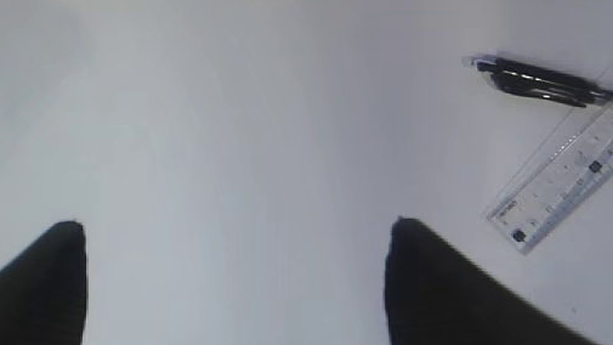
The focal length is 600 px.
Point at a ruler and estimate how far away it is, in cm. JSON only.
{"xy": [533, 209], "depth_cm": 30.4}
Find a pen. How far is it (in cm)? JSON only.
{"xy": [520, 79], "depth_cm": 29.6}
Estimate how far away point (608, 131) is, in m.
0.301
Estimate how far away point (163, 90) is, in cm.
30.2
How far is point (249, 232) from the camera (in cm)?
30.6
